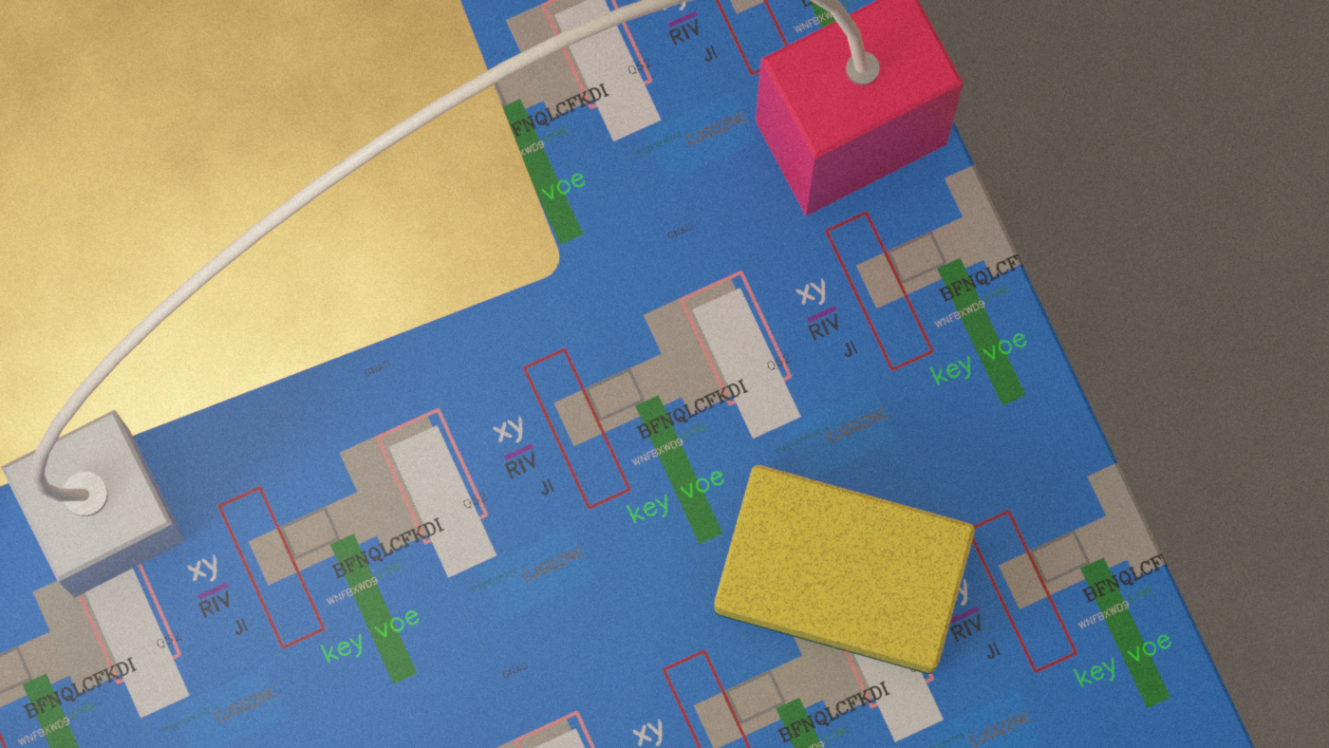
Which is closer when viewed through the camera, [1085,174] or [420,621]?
[420,621]

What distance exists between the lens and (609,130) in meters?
2.36

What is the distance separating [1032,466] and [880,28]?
24.6 centimetres

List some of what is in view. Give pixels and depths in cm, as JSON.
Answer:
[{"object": "sponge", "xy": [844, 570], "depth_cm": 229.0}]

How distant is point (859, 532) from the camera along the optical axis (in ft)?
7.52

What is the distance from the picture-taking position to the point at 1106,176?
3.27 metres

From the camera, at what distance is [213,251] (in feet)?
7.70

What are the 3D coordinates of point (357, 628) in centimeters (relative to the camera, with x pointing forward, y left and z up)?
(231.8, 14.9, -12.4)

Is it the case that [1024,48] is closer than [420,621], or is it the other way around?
[420,621]

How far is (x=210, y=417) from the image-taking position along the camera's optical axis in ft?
7.66

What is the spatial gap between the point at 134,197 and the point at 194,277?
0.36 metres

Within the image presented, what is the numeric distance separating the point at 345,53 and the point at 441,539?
24.8cm

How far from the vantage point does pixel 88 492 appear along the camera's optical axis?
2.25 m

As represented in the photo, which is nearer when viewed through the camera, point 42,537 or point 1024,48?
point 42,537

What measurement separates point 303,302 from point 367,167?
0.244 ft

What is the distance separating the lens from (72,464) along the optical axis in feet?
7.42

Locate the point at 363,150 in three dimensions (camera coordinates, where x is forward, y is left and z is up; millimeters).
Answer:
(1978, 125, 93)

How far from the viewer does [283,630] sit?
91.27 inches
